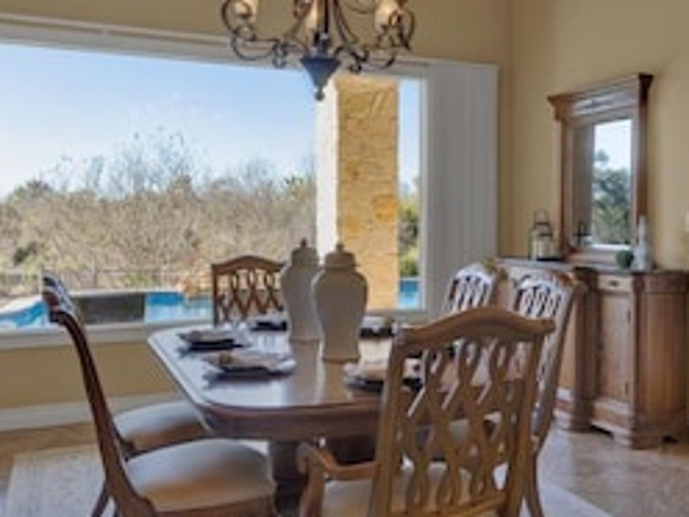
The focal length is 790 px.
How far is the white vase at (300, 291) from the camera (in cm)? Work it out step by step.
Opposite edges: (301, 238), (301, 345)
True size ≈ 41.4 cm
Size in the image = 345 − 238 = 107 px
Depth = focal length × true size ÷ size in the image = 790 × 41.4 ÷ 107 = 305.7 cm
